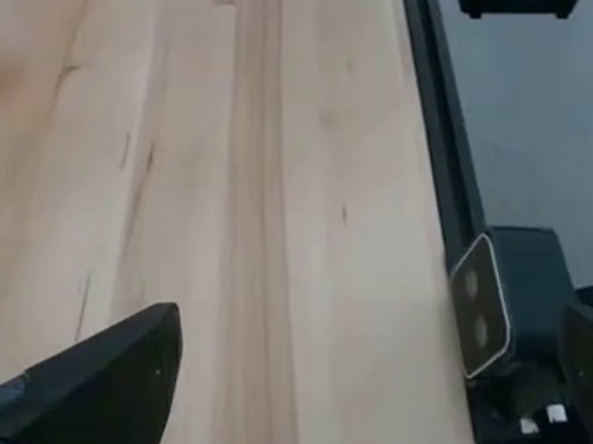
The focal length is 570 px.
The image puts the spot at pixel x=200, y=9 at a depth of 12.8 in.
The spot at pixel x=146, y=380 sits 3.5 in from the camera.
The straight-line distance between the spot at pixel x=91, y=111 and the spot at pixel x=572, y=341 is 10.0 in.
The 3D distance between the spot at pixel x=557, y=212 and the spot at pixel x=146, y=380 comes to 49.2 in.
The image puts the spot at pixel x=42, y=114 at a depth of 11.3 in.
